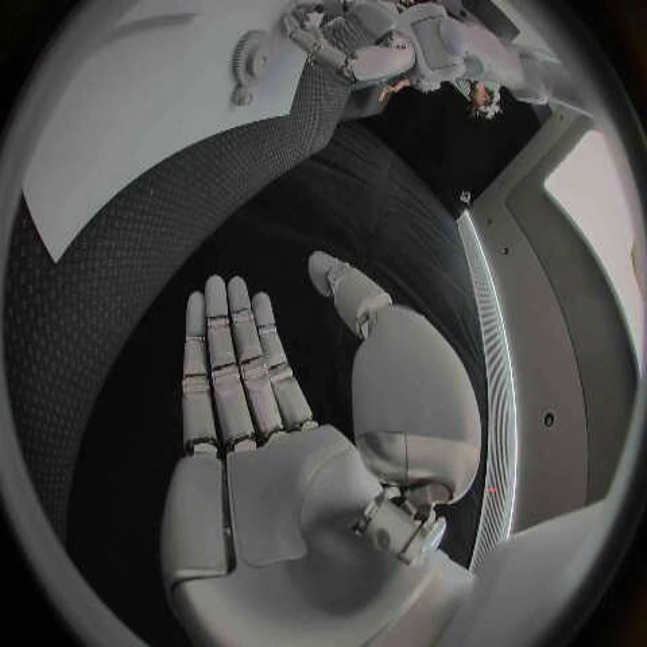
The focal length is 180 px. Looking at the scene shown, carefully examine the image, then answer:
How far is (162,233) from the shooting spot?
0.534 feet

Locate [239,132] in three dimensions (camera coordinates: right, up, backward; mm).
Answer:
(-116, 221, -191)

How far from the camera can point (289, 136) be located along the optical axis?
0.330m

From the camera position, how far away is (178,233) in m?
0.192

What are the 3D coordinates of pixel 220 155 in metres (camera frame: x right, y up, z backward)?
(-0.136, 0.185, -0.187)

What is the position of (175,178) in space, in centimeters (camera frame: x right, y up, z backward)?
(-16.2, 13.0, -14.0)

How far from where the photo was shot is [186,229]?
0.205 m

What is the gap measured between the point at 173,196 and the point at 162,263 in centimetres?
7.7

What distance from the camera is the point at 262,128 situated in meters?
0.230

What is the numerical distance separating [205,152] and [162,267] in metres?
0.135

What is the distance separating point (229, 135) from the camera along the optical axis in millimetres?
179

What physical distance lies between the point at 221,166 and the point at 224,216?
0.306 feet

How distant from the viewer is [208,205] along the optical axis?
22.5 cm

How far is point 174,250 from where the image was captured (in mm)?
199

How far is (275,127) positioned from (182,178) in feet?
0.697

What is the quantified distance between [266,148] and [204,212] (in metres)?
0.165

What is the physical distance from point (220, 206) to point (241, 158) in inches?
2.97

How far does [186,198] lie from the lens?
17.4 centimetres

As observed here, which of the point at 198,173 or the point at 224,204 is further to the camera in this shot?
the point at 224,204
